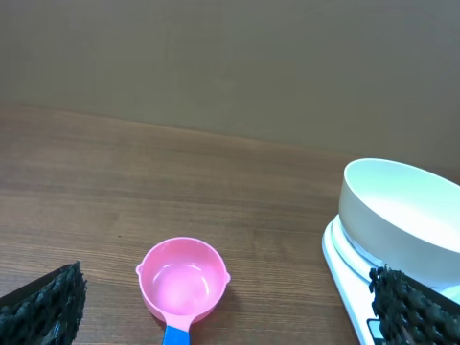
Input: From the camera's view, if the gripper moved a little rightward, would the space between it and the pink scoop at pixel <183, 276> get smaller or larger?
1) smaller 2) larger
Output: 2) larger
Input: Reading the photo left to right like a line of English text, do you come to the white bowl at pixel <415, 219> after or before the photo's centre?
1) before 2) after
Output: 2) after
